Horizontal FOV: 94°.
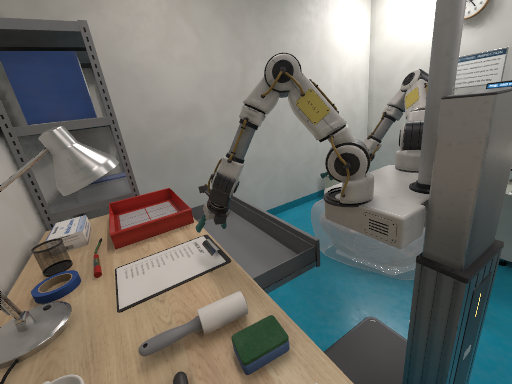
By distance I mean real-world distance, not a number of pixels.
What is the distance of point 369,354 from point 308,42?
2999 mm

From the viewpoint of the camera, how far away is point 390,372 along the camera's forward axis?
0.96 meters

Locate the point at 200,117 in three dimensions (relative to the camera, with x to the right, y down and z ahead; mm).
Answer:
(-541, -726, 2311)

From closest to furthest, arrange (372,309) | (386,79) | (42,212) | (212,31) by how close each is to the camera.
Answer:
(42,212) → (372,309) → (212,31) → (386,79)

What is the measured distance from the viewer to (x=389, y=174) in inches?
31.22

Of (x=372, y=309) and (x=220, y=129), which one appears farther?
(x=220, y=129)

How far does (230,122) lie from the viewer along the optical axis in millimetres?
2482

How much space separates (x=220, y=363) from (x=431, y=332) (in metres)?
0.58

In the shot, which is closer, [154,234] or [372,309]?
[154,234]

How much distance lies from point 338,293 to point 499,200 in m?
1.34

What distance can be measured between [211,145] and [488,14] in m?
2.96

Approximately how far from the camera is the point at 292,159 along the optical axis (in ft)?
9.92

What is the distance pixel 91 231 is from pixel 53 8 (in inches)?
65.75

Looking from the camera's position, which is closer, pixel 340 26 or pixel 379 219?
pixel 379 219

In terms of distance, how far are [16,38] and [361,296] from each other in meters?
2.47

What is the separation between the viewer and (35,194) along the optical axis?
45.26 inches

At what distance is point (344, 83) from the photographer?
3.20 metres

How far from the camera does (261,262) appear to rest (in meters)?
0.96

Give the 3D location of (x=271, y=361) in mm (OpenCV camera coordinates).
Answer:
(28, 309, 432)

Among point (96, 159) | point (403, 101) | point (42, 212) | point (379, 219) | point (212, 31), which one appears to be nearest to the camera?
point (96, 159)

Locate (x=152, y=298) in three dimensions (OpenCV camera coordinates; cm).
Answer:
(-27.3, 28.1, 62.5)

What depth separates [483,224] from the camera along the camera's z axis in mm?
545

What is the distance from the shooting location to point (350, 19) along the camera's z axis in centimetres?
301.0
